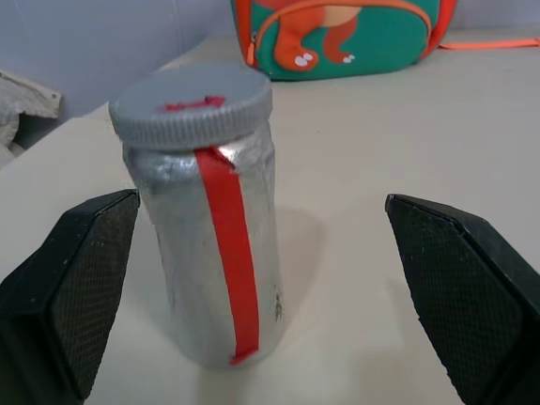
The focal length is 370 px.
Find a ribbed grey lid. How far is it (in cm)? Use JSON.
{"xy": [192, 106], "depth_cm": 9.9}
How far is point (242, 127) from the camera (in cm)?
10.0
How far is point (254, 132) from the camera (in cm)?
10.5
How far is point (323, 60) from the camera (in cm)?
39.3
